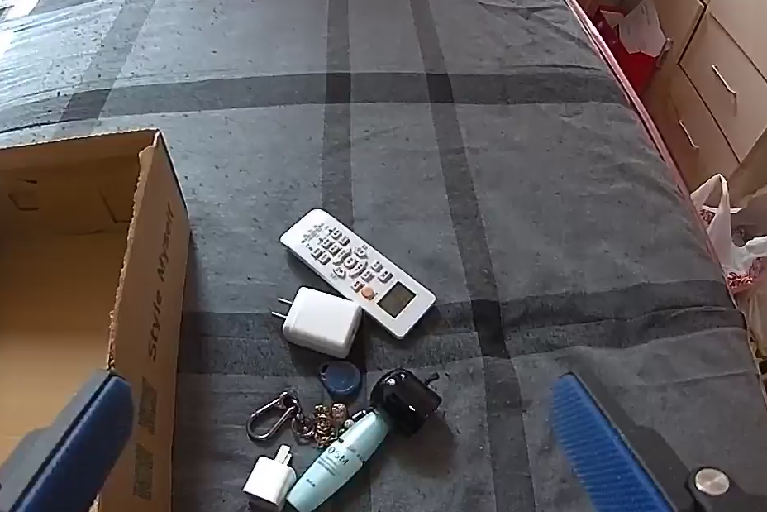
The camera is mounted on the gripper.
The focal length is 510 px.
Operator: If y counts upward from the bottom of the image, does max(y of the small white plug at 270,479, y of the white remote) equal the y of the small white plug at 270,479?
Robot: no
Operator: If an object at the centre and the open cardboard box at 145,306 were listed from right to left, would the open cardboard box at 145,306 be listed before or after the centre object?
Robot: after
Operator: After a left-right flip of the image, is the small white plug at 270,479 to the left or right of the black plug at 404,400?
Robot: right
